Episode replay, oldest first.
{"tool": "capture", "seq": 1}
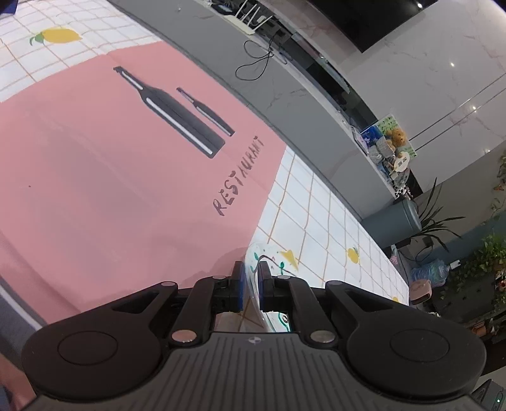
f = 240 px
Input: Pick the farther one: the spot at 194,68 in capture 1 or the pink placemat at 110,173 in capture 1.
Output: The spot at 194,68 in capture 1.
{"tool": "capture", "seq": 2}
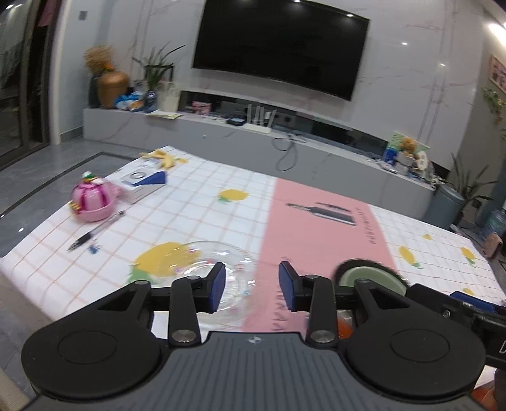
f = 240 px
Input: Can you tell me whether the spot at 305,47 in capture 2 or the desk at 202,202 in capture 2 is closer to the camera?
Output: The desk at 202,202 in capture 2.
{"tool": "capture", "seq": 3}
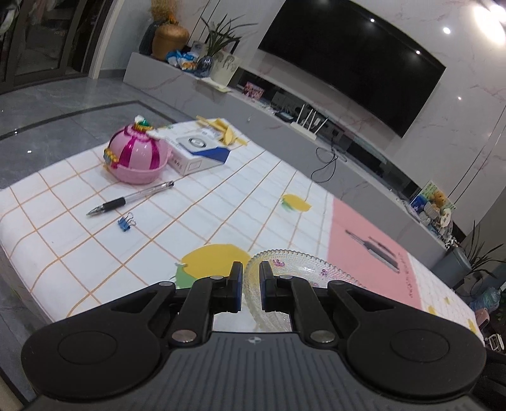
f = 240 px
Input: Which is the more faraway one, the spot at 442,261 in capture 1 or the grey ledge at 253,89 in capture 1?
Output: The spot at 442,261 in capture 1.
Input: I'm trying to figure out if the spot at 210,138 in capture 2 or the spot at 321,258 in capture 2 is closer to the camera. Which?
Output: The spot at 321,258 in capture 2.
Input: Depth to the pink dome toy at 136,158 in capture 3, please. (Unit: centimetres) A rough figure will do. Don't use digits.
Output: Twenty-six centimetres.
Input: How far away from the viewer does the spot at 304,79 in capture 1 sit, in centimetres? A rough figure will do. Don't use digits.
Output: One hundred eighteen centimetres.
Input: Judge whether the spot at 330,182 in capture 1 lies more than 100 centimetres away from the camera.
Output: Yes.
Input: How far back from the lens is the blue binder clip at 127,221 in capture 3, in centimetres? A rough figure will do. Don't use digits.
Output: Twenty-three centimetres.
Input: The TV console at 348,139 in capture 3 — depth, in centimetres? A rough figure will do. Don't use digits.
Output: One hundred fifty-seven centimetres.
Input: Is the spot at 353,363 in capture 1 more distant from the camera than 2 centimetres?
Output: Yes.
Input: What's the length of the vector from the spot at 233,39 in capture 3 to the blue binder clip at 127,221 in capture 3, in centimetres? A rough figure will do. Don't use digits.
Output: One hundred seventy-two centimetres.
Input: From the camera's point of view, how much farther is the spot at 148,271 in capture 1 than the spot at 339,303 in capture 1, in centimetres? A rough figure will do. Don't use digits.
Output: Seven centimetres.
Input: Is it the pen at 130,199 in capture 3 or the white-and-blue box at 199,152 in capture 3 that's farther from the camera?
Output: The white-and-blue box.
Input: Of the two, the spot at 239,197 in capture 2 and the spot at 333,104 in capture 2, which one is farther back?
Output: The spot at 333,104 in capture 2.
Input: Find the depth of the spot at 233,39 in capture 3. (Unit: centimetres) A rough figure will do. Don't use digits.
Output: One hundred thirty-nine centimetres.
